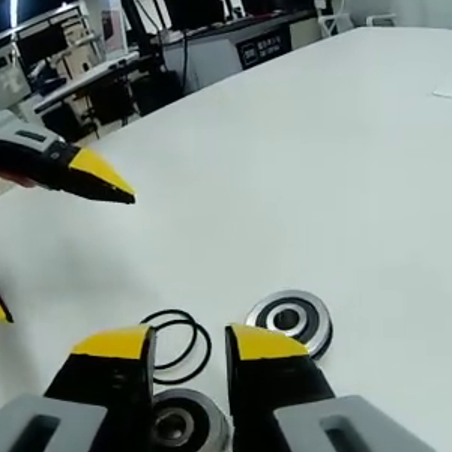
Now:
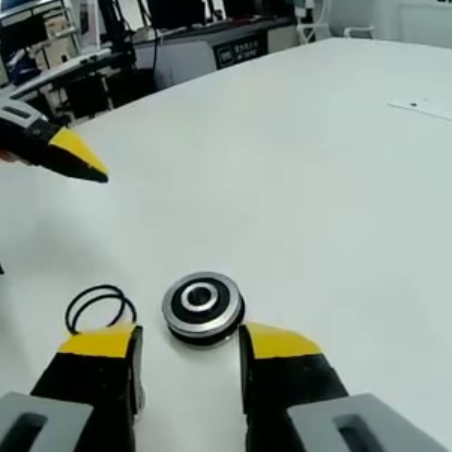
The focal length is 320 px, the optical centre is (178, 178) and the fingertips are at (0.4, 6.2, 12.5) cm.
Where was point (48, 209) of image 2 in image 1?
[73, 233]
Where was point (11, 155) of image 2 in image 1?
[29, 180]
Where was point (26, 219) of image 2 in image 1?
[49, 246]
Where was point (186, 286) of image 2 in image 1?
[270, 308]
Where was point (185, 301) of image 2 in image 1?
[271, 324]
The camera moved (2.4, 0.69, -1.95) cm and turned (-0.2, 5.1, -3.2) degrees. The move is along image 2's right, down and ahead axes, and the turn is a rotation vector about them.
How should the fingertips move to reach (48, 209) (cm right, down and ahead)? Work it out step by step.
Match in image 1: (73, 233)
Lens distortion: too large to triangulate
Estimated depth: about 32.8 cm
Right of the camera: about -14.2 cm
Down from the camera: about 3.4 cm
From the fingertips = (right, down, depth) - fingertips = (-14.2, 3.4, 32.8) - (0.4, 6.2, 12.5) = (-14.6, -2.8, 20.3) cm
If I closed now, would that point be between the fingertips? no
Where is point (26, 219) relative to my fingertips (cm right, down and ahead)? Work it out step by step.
Match in image 1: (49, 246)
Lens distortion: too large to triangulate
Estimated depth: about 32.0 cm
Right of the camera: about -16.7 cm
Down from the camera: about 4.6 cm
From the fingertips = (right, down, depth) - fingertips = (-16.7, 4.6, 32.0) - (0.4, 6.2, 12.5) = (-17.1, -1.6, 19.5) cm
If I closed now, would that point be between the fingertips? no
